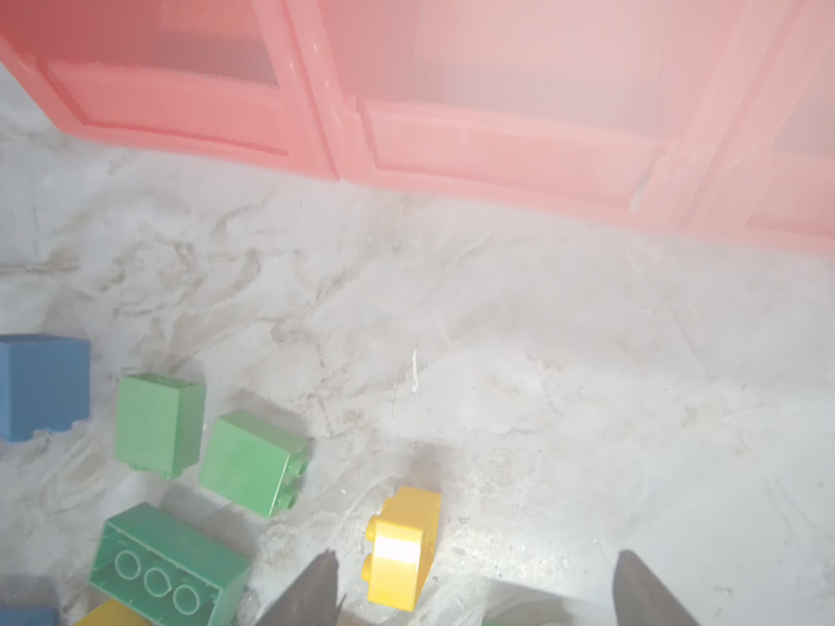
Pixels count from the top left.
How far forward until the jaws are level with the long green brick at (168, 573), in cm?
5.9
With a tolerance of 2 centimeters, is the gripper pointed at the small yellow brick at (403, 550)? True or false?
False
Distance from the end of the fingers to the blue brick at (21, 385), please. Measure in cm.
22.0
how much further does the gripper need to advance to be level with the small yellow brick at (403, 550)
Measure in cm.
4.3
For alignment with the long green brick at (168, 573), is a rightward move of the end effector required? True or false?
False
